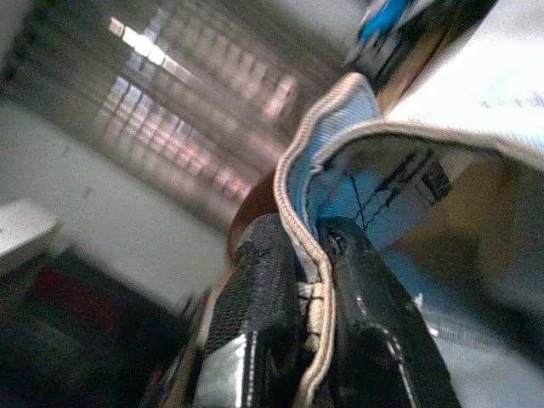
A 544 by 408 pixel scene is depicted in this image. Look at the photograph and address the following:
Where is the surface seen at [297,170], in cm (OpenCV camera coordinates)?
(0.5, -0.8, 7.8)

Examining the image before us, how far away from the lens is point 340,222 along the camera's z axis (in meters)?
0.08

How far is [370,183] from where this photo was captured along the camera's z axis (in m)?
0.10

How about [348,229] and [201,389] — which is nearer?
[201,389]

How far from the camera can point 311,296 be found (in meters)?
0.07

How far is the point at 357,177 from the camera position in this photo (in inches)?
3.59

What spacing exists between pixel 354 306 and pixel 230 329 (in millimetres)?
21

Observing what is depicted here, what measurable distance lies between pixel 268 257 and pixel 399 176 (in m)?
0.05

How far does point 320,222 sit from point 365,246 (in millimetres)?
15

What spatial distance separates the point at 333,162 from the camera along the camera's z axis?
0.08 metres

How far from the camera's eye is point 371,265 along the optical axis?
0.215 feet

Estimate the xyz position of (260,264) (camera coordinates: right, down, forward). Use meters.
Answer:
(-0.003, 0.011, 0.066)

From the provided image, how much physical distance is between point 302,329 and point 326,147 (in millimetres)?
41

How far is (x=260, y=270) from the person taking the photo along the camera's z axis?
2.54 inches

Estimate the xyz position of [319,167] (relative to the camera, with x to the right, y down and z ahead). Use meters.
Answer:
(0.010, -0.009, 0.080)

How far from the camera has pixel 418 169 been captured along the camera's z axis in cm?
9.7

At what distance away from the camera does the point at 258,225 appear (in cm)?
7.7
